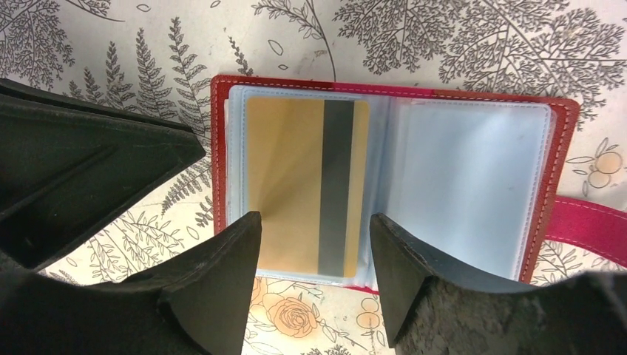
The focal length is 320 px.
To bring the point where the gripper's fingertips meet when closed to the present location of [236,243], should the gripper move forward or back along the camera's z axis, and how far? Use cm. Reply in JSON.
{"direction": "back", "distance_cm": 4.3}

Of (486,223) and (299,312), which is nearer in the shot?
(486,223)

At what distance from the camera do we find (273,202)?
6.01 inches

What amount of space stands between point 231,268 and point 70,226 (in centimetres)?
7.8

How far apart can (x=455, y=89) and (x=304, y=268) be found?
0.357 feet

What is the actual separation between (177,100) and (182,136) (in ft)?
0.095

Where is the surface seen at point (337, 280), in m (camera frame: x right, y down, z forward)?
(0.011, 0.050, 0.162)

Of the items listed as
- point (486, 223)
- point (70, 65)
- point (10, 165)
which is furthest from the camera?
point (70, 65)

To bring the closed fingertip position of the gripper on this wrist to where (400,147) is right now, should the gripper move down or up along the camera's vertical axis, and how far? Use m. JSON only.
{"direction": "up", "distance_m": 0.034}

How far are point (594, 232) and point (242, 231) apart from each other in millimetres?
156

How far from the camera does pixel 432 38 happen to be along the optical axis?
135mm

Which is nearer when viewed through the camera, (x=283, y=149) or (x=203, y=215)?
(x=283, y=149)

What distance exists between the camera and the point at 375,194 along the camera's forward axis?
0.152 meters

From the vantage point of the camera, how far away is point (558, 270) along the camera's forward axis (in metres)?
0.152

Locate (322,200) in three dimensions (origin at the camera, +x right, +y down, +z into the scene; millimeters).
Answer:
(3, 9, 149)

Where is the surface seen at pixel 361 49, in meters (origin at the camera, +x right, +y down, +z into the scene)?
(0.020, -0.058, 0.140)

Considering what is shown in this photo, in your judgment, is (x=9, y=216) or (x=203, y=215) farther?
(x=203, y=215)

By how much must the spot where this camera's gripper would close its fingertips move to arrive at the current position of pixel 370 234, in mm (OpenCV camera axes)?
(27, 8, 6)

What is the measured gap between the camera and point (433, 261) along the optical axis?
0.287 ft

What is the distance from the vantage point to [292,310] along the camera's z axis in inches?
7.19

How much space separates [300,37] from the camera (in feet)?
0.469

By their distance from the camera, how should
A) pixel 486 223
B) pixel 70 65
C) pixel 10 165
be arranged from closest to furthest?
pixel 10 165 < pixel 486 223 < pixel 70 65

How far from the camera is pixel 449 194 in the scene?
0.464 feet

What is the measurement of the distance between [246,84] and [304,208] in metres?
0.065

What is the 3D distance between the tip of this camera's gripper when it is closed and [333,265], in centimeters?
2.6

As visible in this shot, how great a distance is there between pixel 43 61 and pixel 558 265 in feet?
0.919

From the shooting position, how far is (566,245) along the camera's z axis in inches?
5.85
